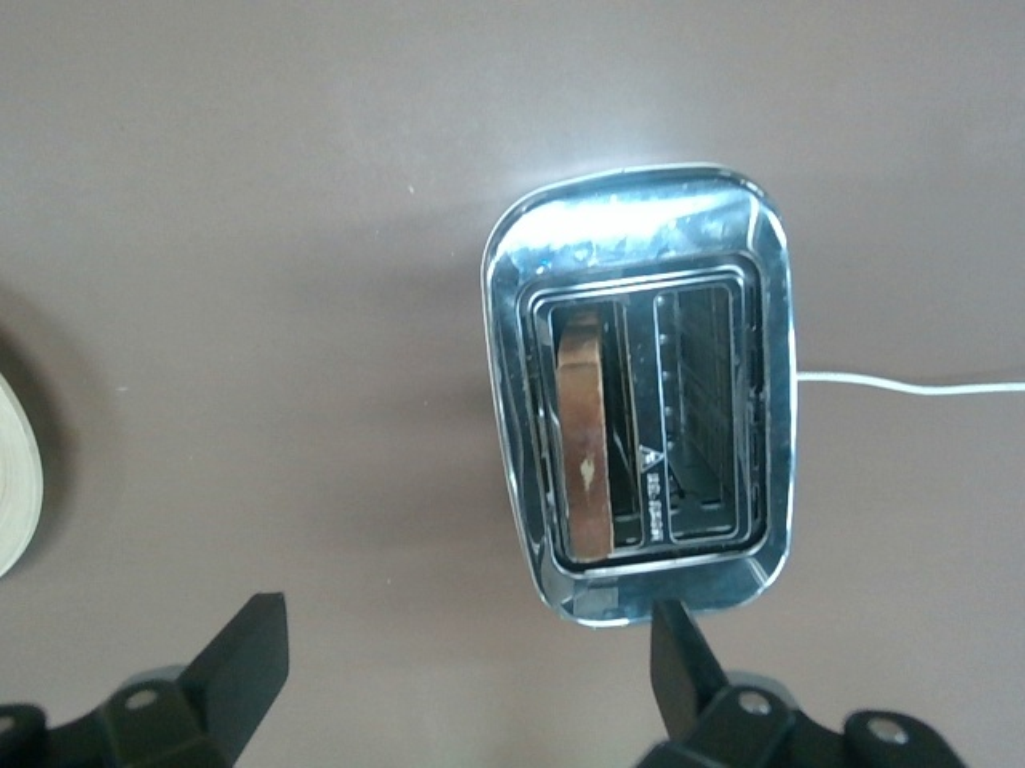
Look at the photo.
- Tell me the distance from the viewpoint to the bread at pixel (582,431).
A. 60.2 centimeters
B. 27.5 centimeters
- B
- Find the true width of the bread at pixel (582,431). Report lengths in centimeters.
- 2.0 centimeters
